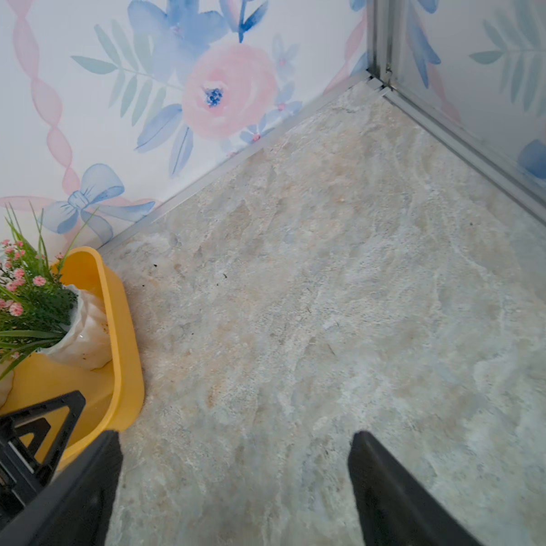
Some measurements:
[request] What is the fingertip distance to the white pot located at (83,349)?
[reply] Roughly 344 mm
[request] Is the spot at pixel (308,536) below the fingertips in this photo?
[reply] Yes
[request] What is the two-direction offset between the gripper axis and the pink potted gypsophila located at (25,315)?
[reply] Left: 236 mm; down: 102 mm
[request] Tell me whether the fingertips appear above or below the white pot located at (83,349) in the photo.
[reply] Below
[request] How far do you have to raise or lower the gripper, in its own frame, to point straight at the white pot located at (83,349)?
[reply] Down: 160 mm
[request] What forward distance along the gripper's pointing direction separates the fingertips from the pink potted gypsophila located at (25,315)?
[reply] Roughly 218 mm
